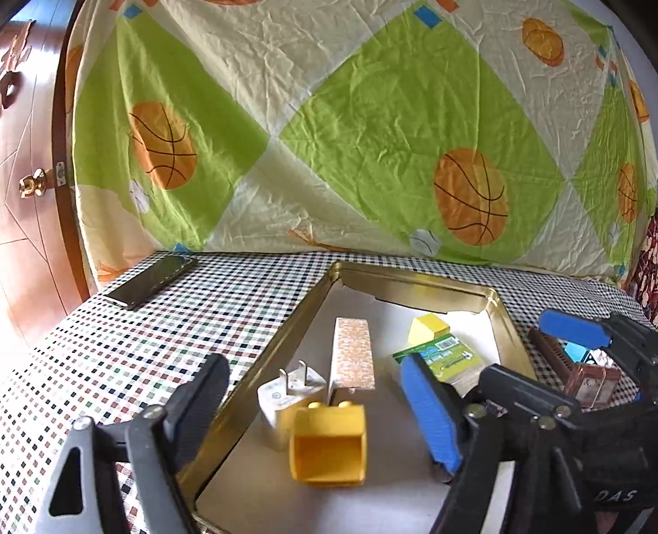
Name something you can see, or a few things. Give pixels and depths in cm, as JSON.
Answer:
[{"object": "gold tray", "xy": [274, 346], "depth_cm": 18.6}, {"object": "white plug", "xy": [285, 397], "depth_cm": 12.9}, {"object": "checked cloth", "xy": [181, 328], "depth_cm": 25.5}, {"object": "yellow block", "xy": [329, 445], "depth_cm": 10.7}]

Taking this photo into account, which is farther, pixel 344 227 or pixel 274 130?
pixel 344 227

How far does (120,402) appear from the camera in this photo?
153mm

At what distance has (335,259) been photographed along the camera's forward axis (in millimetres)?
448

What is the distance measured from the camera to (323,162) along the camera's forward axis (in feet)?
1.259

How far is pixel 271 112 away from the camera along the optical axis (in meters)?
0.347

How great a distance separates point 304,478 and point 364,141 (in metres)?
0.389

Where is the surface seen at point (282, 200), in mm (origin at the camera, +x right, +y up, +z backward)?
(-73, 107, -416)

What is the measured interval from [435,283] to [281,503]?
263 millimetres

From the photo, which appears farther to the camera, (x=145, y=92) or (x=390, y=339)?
(x=145, y=92)

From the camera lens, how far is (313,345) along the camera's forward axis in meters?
0.235

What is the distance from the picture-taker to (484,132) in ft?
1.115

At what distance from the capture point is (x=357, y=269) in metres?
0.315

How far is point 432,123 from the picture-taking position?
0.341 meters

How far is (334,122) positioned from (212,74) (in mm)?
216

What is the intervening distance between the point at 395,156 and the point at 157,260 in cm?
44.1

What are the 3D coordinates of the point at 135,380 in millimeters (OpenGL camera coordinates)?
(-172, -98, -179)

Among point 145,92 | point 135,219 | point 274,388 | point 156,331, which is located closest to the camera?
point 274,388
